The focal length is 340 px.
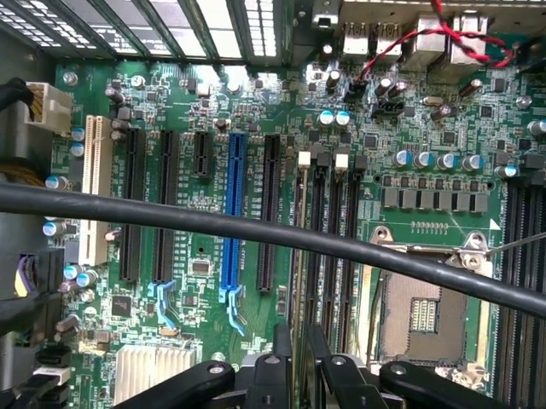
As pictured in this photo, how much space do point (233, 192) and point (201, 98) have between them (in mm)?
62

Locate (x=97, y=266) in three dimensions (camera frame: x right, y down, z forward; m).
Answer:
(-0.108, 0.036, 0.206)

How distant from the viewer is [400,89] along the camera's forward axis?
0.616 ft

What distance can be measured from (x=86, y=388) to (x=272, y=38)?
233 mm

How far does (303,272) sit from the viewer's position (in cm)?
20.1

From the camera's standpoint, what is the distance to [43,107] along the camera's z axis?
0.592 feet

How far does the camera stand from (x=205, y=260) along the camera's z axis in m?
0.204

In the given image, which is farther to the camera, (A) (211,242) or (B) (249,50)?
(A) (211,242)

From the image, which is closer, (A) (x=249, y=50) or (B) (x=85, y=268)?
(A) (x=249, y=50)

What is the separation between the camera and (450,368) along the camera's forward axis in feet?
0.649

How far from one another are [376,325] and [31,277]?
0.634 ft

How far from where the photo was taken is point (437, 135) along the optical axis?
199mm

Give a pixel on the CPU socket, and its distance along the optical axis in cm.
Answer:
(422, 310), 19.9 cm

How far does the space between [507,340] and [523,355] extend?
0.012 m

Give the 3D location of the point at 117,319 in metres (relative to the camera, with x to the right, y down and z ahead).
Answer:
(-0.096, 0.069, 0.206)

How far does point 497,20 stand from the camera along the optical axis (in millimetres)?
172

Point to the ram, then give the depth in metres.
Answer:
(297,294), 0.199 metres

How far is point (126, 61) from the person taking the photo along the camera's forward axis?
0.204 metres

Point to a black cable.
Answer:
(213,224)

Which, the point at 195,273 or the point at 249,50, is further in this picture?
the point at 195,273
